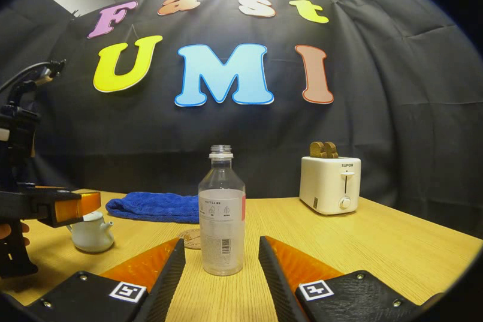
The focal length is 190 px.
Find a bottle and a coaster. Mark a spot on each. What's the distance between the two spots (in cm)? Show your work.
Bottle: at (220, 187), depth: about 21.0 cm
Coaster: at (191, 235), depth: about 36.0 cm
Offset in the image plane: about 15.4 cm
Depth offset = 36.0 - 21.0 = 15.0 cm
Total distance = sqrt(offset in the image plane^2 + depth offset^2) = sqrt(15.4^2 + 15.0^2) = 21.5 cm
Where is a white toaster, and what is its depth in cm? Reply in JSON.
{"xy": [329, 179], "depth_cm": 41.0}
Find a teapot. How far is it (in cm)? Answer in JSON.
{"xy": [90, 232], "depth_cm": 24.0}
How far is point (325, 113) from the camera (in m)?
0.630
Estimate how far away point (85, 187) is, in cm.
73.5
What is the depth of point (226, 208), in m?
0.205
